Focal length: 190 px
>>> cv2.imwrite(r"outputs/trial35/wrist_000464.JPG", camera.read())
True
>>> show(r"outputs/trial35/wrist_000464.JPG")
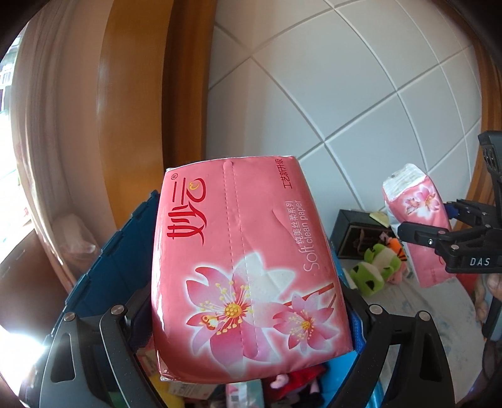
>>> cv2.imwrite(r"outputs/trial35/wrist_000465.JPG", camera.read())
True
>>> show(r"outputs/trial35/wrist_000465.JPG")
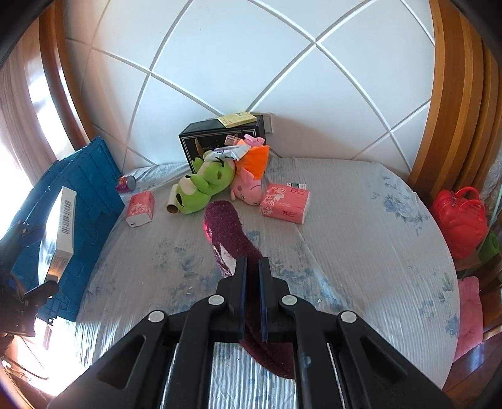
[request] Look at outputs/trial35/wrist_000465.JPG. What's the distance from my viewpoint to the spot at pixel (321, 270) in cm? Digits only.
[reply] 40.4
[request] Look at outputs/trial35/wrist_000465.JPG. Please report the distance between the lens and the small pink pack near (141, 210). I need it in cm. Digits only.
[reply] 56.4
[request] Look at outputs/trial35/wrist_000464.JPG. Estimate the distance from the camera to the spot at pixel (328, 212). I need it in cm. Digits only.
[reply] 79.3
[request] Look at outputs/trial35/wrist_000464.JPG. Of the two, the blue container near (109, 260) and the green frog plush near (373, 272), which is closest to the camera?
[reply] blue container
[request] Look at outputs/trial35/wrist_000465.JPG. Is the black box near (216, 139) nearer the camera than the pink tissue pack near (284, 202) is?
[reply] No.
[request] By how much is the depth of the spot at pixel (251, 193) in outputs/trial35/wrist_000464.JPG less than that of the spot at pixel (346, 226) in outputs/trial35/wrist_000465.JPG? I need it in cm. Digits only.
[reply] 36.5
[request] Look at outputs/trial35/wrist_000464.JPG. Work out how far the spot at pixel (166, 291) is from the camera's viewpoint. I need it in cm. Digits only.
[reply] 8.1
